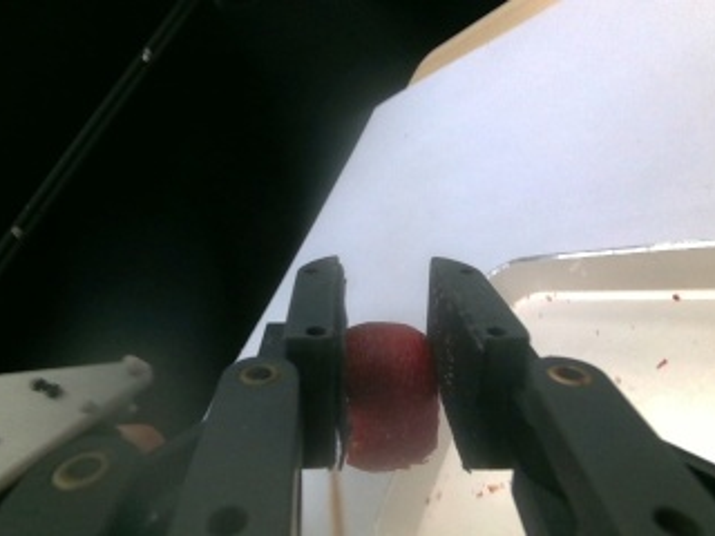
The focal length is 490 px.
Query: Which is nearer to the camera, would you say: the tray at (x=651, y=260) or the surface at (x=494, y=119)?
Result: the tray at (x=651, y=260)
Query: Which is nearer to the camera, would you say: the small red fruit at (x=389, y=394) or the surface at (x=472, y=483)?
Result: the small red fruit at (x=389, y=394)
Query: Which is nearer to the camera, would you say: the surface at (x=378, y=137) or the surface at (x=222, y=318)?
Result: the surface at (x=378, y=137)
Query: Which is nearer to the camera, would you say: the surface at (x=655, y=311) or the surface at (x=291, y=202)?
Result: the surface at (x=655, y=311)
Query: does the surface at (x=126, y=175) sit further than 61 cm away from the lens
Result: yes
